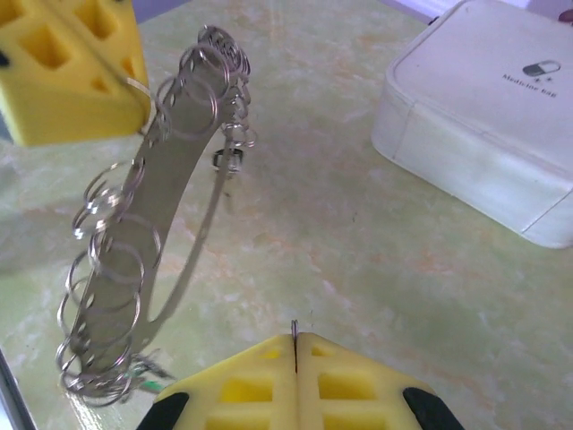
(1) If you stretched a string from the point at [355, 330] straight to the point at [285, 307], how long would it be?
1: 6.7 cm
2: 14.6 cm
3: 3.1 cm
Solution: 1
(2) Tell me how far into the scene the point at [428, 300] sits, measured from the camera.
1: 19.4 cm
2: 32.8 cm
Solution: 2
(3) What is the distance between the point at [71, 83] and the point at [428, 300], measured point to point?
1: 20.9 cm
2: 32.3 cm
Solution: 2
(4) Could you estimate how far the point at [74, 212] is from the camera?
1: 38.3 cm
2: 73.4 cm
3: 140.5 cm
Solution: 1
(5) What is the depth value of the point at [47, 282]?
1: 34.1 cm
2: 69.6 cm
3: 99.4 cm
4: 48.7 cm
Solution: 1
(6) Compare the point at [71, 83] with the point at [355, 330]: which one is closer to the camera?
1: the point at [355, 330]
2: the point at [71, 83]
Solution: 2
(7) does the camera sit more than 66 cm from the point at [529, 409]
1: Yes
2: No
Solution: 2
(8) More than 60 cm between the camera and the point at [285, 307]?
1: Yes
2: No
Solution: 2
